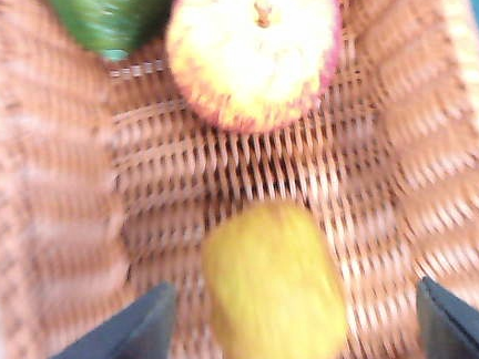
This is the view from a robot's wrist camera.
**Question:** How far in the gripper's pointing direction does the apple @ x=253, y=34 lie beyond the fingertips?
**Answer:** 8.4 centimetres

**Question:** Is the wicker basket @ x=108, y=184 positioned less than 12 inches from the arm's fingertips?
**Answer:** yes

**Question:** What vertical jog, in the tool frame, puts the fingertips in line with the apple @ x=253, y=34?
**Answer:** 5.4 centimetres up

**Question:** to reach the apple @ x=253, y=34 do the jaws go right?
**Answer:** no

